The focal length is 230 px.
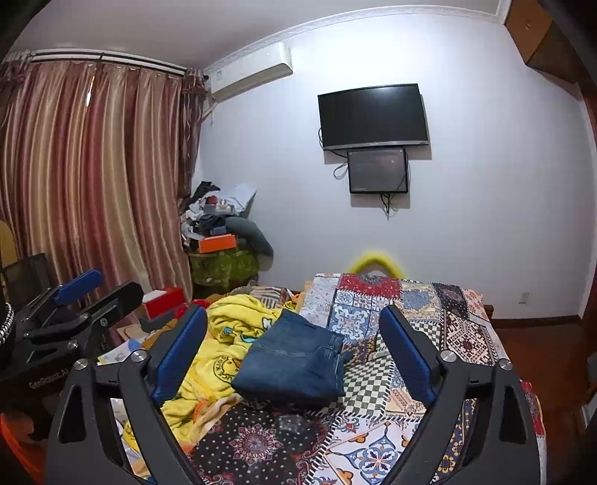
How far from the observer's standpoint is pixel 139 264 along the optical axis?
4.948 feet

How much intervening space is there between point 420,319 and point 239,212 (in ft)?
5.010

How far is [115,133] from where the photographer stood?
1.226 m

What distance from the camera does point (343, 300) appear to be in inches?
30.40

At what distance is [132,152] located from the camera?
4.613 feet

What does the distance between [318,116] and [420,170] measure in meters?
0.815

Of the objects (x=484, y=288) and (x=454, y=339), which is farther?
(x=484, y=288)

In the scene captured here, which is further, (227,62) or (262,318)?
(227,62)

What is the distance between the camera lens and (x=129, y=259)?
1416 millimetres

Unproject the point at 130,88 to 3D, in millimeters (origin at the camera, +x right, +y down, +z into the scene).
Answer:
(-1376, -1348, 1246)

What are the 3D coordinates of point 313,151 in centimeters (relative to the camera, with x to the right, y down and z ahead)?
(15.9, -69.4, 157.9)

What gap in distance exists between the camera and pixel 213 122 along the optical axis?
195.9 centimetres

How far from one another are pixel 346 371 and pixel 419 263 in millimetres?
1165

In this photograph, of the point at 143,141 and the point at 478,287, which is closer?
the point at 478,287

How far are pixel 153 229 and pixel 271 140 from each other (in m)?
1.194

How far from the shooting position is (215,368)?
531mm

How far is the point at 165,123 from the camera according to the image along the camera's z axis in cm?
162.6
